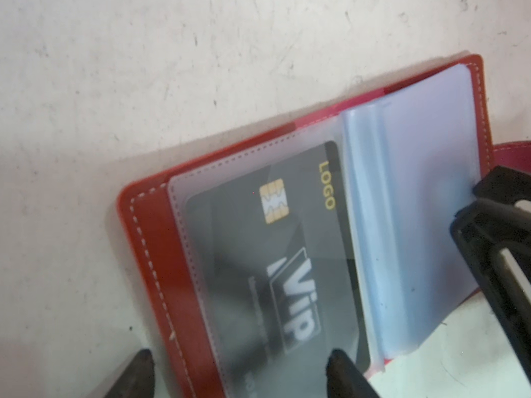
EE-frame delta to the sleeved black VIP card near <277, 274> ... Right: 0.01 m, up: 0.02 m and forward: 0.02 m.
